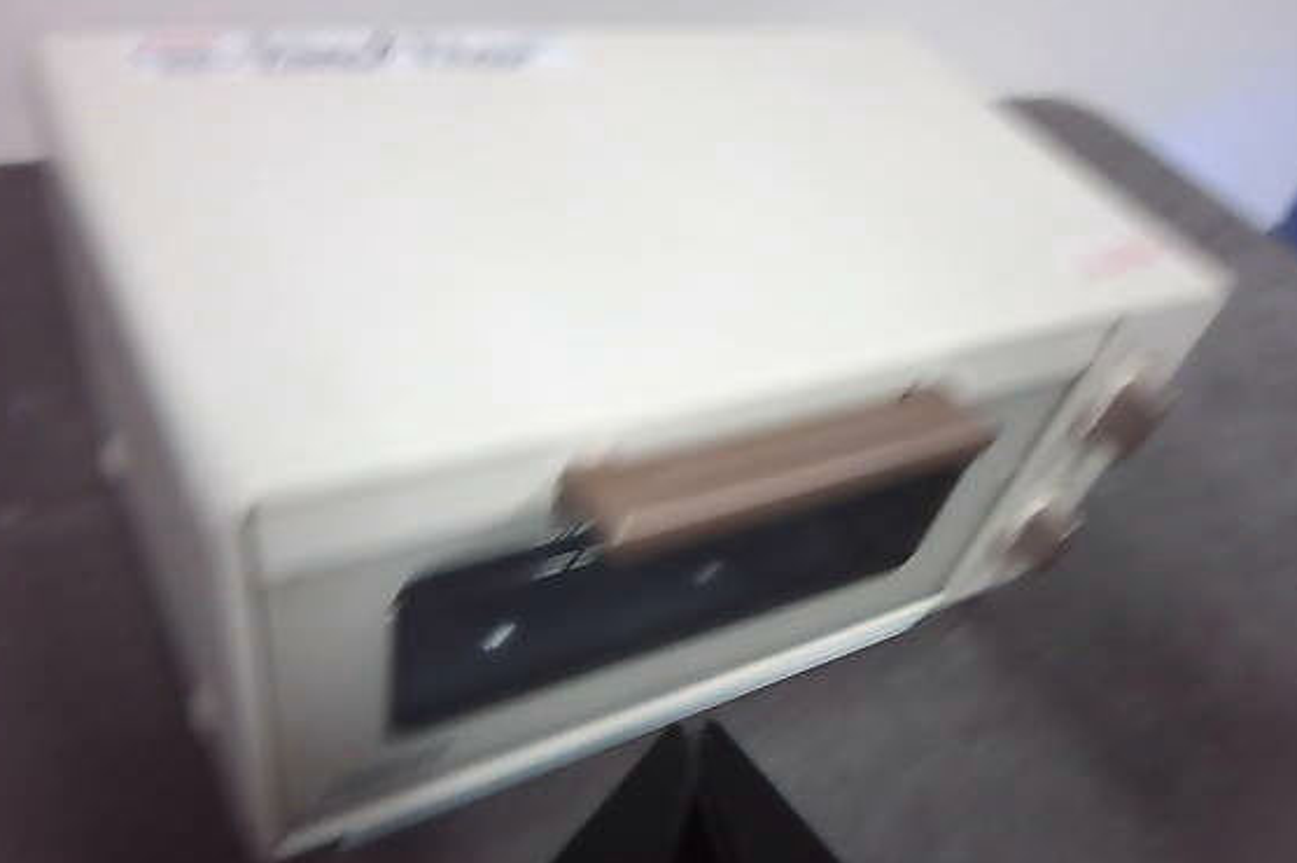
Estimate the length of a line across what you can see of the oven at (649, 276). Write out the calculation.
Actual size: about 26.8 cm
Edge pixels: (601, 31), (733, 699)
Apparent size = sqrt((733 - 601)^2 + (699 - 31)^2) = 681 px
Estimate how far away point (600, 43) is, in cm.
40.1
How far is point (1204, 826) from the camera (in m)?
0.478
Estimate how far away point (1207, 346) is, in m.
0.778
